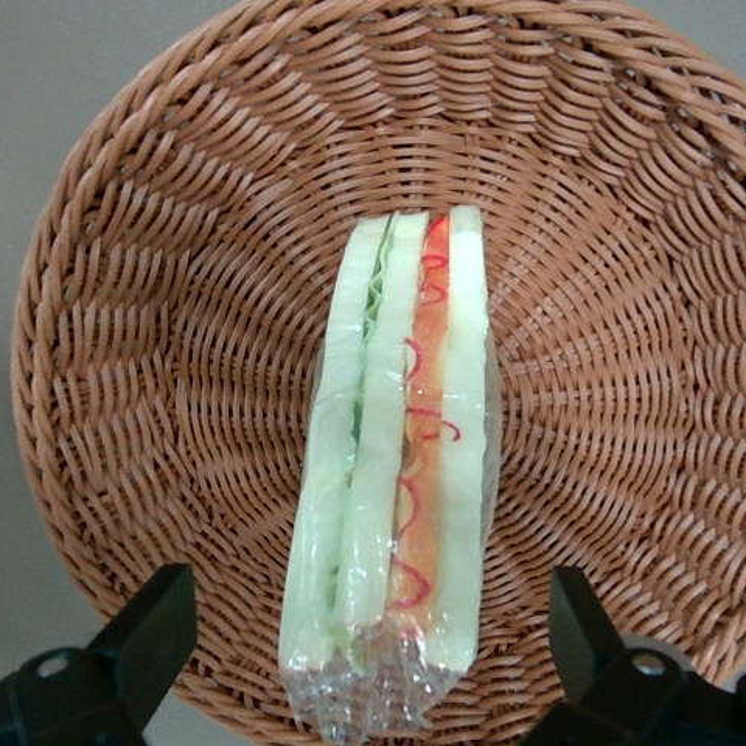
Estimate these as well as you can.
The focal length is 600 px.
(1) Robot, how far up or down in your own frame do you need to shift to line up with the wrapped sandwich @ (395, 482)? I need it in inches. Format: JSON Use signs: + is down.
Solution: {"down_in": -1.0}
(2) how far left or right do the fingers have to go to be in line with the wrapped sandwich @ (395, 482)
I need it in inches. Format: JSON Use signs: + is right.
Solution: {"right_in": 0.2}
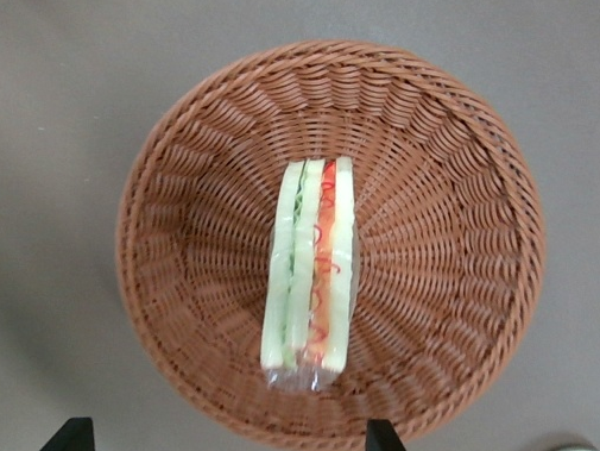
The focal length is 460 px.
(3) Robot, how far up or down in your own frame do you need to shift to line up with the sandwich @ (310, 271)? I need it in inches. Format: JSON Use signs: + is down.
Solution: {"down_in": -1.4}
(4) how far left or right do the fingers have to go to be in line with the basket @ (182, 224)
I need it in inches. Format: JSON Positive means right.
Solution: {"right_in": -2.2}
